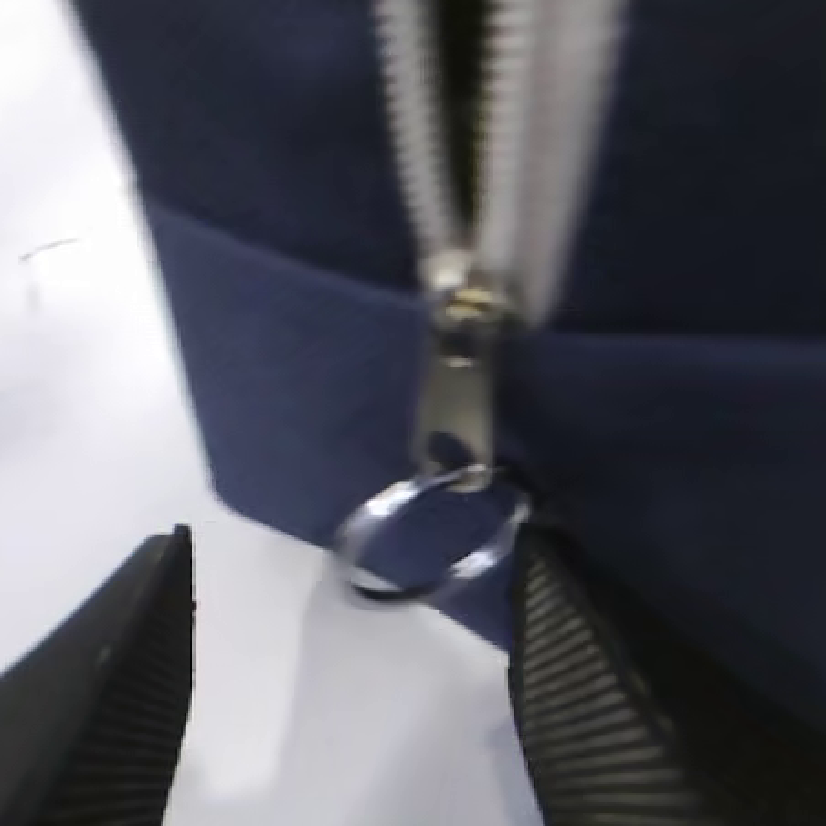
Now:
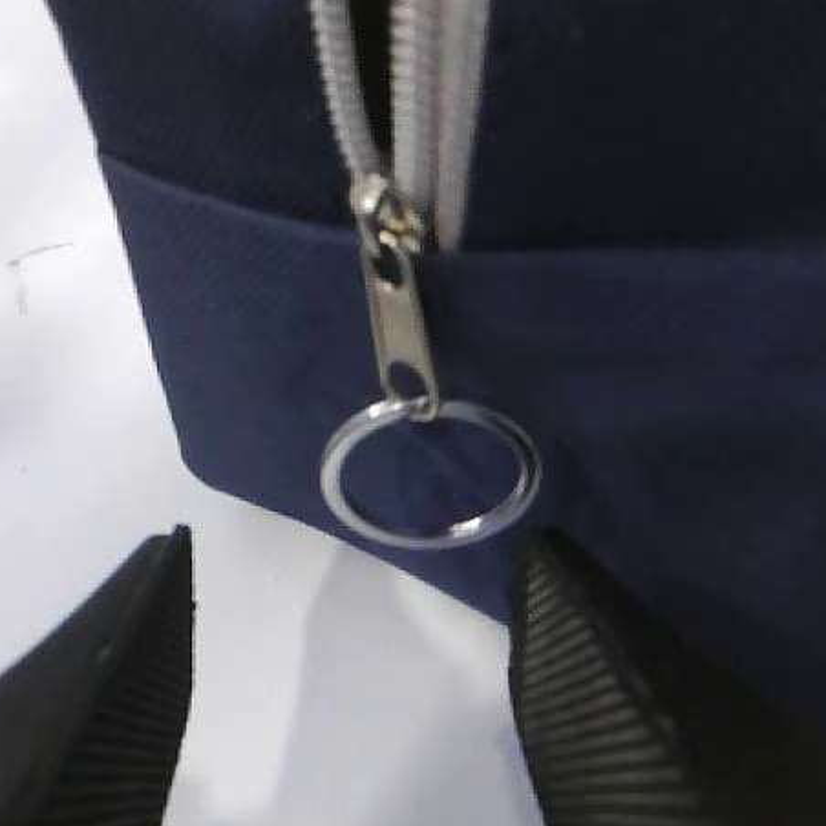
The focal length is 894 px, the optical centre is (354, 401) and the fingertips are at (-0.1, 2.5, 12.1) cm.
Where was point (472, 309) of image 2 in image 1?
[551, 387]
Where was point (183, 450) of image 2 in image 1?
[213, 481]
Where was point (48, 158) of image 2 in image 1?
[61, 151]
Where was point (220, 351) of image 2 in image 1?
[262, 402]
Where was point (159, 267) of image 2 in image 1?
[201, 313]
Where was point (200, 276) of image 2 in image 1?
[246, 327]
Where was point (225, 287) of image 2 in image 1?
[274, 340]
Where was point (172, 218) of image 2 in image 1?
[219, 268]
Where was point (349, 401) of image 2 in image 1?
[394, 460]
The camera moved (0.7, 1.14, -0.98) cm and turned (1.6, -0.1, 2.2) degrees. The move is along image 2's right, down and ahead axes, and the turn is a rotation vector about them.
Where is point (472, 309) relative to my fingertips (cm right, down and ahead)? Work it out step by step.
Match in image 1: (551, 387)
Lens distortion: small
With the camera's turn undone = (551, 387) rotated by (-1.6, 0.1, -2.2) degrees = (552, 404)
Parallax in y = 404 - 309 = 95 px
Pixels from centre = 404 - 401 = 3 px
Depth = (focal length * move down - pixels from centre * move ahead) / parallax = (894 * 1.14 - 3 * (-0.98)) / 95 = (1019.16 - (-2.94)) / 95 = 1022.1 / 95 = 10.8 cm
Right of the camera = (x - centre x) * depth / focal length = (472 - 354) * 10.8 / 894 = 1.4 cm
Down from the camera = (y - centre y) * depth / focal length = (309 - 401) * 10.8 / 894 = -1.1 cm
Offset = (right, down, depth) - fingertips = (1.4, -1.1, 10.8) - (-0.1, 2.5, 12.1) = (1.5, -3.6, -1.3) cm
Between the fingers? no
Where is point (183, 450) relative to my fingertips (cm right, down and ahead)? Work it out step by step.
Match in image 1: (213, 481)
Lens distortion: small
With the camera's turn undone = (213, 481) rotated by (-1.6, 0.1, -2.2) degrees = (218, 512)
Parallax in y = 512 - 450 = 62 px
Pixels from centre = 512 - 401 = 111 px
Depth = (focal length * move down - pixels from centre * move ahead) / parallax = (894 * 1.14 - 111 * (-0.98)) / 62 = (1019.16 - (-108.78)) / 62 = 1127.94 / 62 = 18.2 cm
Right of the camera = (x - centre x) * depth / focal length = (183 - 354) * 18.2 / 894 = -3.5 cm
Down from the camera = (y - centre y) * depth / focal length = (450 - 401) * 18.2 / 894 = 1.0 cm
Offset = (right, down, depth) - fingertips = (-3.5, 1.0, 18.2) - (-0.1, 2.5, 12.1) = (-3.4, -1.5, 6.1) cm
Between the fingers? no
